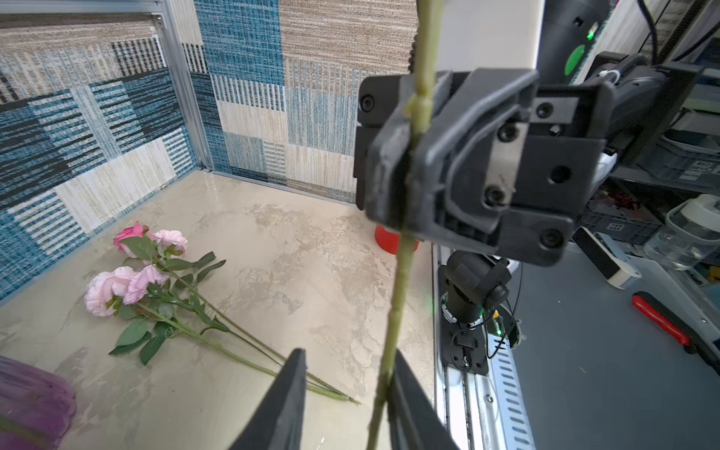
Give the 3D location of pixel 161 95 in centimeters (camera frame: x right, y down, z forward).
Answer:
(-52.2, -31.8, 62.9)

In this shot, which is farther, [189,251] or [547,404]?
[189,251]

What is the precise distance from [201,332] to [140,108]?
54.7 cm

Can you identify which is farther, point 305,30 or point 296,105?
point 296,105

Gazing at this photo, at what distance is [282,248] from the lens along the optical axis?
22.07 inches

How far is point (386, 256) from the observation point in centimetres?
57.7

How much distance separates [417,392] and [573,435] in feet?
1.516

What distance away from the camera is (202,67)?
0.638 metres

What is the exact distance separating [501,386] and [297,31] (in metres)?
0.736

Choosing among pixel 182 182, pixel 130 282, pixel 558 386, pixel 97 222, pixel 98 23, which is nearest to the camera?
pixel 130 282

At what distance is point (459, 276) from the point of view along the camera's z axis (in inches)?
16.09

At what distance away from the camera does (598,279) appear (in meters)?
0.595

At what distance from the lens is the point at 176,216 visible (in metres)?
0.590

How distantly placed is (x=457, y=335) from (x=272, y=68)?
2.204ft

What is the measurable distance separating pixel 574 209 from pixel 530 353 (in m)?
0.465

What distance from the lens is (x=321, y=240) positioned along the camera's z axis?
23.31 inches

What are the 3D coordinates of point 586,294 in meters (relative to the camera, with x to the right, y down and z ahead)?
(0.473, 0.137, 0.560)

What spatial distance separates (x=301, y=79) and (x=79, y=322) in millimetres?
606

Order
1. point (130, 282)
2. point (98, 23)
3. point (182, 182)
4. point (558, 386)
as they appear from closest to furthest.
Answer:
point (130, 282) < point (558, 386) < point (98, 23) < point (182, 182)

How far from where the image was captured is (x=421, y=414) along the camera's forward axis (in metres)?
0.071

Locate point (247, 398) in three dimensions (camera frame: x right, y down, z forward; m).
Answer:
(-0.158, 0.225, 0.349)

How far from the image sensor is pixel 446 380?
408mm
